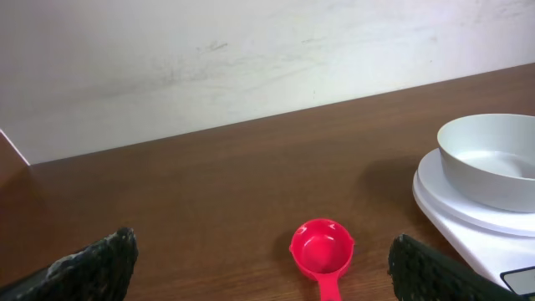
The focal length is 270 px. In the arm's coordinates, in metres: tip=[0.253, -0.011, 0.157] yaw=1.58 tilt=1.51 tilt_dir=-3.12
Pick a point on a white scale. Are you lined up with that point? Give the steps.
White scale: at (489, 233)
Spot straight below the gripper: below the picture
Gap right in the picture ≈ 0.174 m
Gap up in the picture ≈ 0.106 m
Picture right, in the arm's axes = (cos(yaw), sin(yaw)) = (cos(1.58), sin(1.58)) = (-0.009, 1.000)
Picture up, in the arm's axes = (-sin(yaw), cos(yaw)) = (-1.000, -0.009)
Move = gap right * picture right + gap up * picture up = 0.174 * (-0.009, 1.000) + 0.106 * (-1.000, -0.009) = (-0.108, 0.173) m
Goal = tip + move = (0.253, -0.011) + (-0.108, 0.173) = (0.145, 0.162) m
Distance to move = sqrt((-0.108)^2 + 0.173^2) = 0.204 m
Lined up (within 0.02 m)? 0.204 >= 0.02, so no
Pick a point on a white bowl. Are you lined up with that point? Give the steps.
White bowl: at (487, 140)
Spot straight below the gripper: below the picture
Gap right in the picture ≈ 0.233 m
Gap up in the picture ≈ 0.206 m
Picture right, in the arm's axes = (cos(yaw), sin(yaw)) = (cos(1.58), sin(1.58)) = (-0.009, 1.000)
Picture up, in the arm's axes = (-sin(yaw), cos(yaw)) = (-1.000, -0.009)
Move = gap right * picture right + gap up * picture up = 0.233 * (-0.009, 1.000) + 0.206 * (-1.000, -0.009) = (-0.208, 0.231) m
Goal = tip + move = (0.253, -0.011) + (-0.208, 0.231) = (0.045, 0.220) m
Distance to move = sqrt((-0.208)^2 + 0.231^2) = 0.311 m
Lined up (within 0.02 m)? 0.311 >= 0.02, so no
